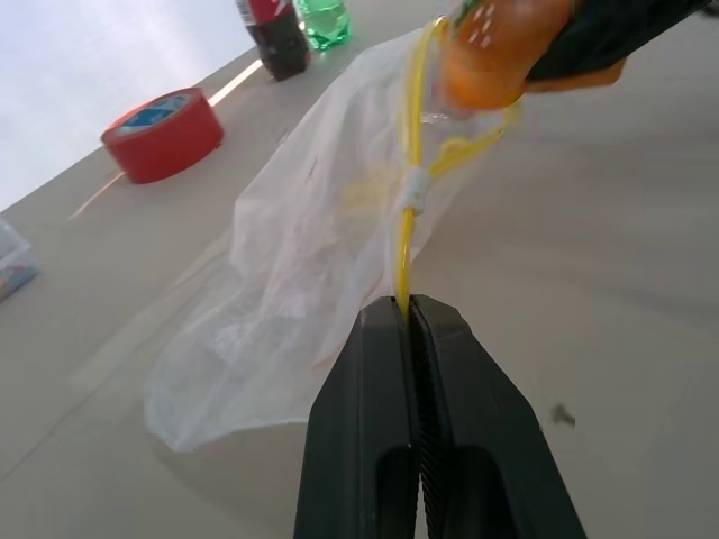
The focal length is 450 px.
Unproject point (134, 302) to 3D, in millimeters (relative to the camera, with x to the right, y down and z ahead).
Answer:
(-142, 18, 279)

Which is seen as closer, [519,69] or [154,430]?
[519,69]

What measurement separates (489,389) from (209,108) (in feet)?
1.474

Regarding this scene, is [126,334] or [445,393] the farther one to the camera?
[126,334]

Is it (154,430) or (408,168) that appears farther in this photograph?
(154,430)

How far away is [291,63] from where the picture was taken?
50.6cm

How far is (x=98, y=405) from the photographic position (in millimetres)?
221

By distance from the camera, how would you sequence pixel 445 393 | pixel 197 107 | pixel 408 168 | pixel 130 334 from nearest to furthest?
1. pixel 445 393
2. pixel 408 168
3. pixel 130 334
4. pixel 197 107

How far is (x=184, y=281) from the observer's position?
27.9 cm

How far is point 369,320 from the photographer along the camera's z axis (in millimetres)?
83

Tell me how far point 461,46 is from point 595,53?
0.045m

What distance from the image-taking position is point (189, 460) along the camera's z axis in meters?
0.178

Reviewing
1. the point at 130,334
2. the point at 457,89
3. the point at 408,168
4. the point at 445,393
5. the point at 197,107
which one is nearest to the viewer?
the point at 445,393

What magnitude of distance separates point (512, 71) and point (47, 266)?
380 mm

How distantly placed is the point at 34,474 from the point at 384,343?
0.706ft

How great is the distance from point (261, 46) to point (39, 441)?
443 millimetres

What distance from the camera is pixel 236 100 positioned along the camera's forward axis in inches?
20.72

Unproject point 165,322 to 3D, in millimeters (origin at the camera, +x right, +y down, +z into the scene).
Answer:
(-111, 28, 254)

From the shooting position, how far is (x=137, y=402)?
214 mm

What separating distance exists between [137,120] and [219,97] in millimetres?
137

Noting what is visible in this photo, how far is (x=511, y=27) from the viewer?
14.1 cm

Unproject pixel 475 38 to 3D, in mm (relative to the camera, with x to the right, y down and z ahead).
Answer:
(39, -79, 147)

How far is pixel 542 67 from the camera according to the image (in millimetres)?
150
